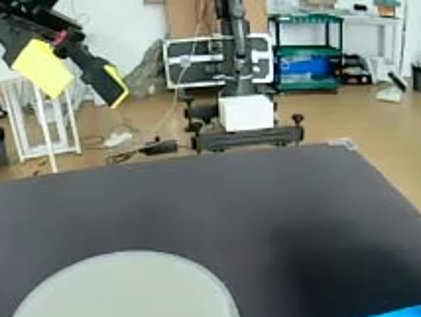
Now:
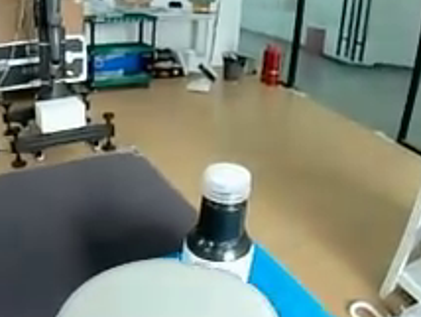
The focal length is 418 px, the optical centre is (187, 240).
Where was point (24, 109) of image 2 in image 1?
[207, 106]
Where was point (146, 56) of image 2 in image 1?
[334, 60]
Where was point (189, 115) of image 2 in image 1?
[380, 125]
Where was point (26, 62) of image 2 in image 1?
[209, 58]
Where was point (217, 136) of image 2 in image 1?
[407, 149]
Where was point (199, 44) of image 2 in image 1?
[387, 51]
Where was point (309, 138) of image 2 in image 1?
out of view
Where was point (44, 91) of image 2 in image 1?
[228, 88]
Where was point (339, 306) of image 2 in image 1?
out of view
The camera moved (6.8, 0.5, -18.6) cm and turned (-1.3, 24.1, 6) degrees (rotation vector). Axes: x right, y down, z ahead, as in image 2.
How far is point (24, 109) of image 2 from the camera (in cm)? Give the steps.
Same point in image 1: (207, 106)
Lens distortion: too large to triangulate
Depth by eye ≈ 277.8 cm
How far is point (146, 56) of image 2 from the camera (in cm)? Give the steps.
Same point in image 1: (334, 60)
Lens distortion: too large to triangulate
Depth by eye ≈ 402.2 cm
